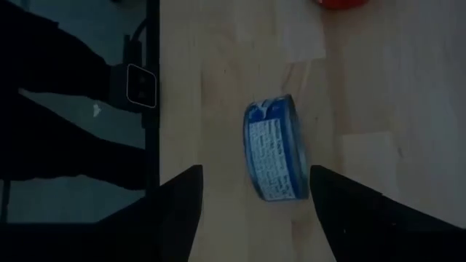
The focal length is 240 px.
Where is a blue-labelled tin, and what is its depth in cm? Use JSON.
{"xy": [276, 148], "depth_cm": 14.3}
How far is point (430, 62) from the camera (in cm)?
20.3
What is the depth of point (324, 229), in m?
0.088
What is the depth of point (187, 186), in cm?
7.8
